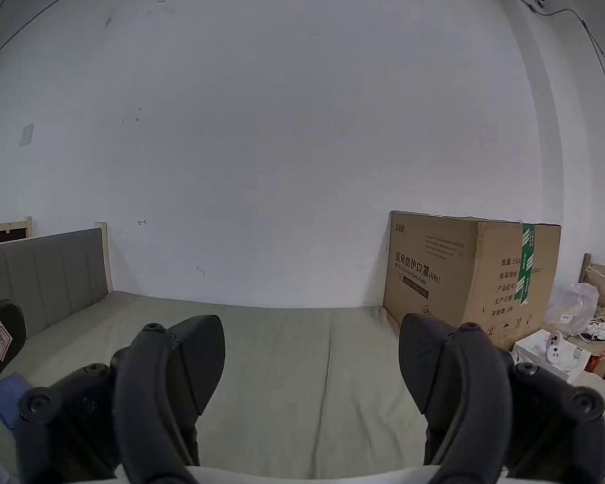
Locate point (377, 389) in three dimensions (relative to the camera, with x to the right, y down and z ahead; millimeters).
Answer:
(208, 432, 581)

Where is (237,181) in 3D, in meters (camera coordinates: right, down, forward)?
(-0.310, -0.279, 1.060)

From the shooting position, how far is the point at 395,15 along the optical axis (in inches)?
35.54

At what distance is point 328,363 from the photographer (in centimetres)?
72.0

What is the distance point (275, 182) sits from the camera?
1.071 m

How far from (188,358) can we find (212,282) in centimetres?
113.9

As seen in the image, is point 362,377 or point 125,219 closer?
point 362,377

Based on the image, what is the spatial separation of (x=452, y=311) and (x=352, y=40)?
4.480 feet

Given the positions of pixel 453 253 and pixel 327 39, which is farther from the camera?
pixel 327 39

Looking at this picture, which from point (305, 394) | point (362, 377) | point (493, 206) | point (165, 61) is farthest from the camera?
point (493, 206)

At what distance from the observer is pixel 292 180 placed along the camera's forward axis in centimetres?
107.3

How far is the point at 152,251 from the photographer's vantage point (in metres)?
1.082

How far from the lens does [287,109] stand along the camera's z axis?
101.3cm

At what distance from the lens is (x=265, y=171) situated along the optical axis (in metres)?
1.061

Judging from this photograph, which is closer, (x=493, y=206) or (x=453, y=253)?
(x=453, y=253)

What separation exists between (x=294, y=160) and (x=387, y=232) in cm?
58.1

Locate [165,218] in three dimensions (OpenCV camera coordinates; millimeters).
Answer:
(-690, -105, 1061)

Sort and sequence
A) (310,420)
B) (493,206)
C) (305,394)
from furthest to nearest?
(493,206)
(305,394)
(310,420)

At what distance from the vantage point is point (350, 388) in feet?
1.965

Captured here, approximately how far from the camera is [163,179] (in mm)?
1028

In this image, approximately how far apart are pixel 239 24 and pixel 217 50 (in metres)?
0.211

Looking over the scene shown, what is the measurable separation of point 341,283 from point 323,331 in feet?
0.984

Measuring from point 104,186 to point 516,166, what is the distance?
8.386ft
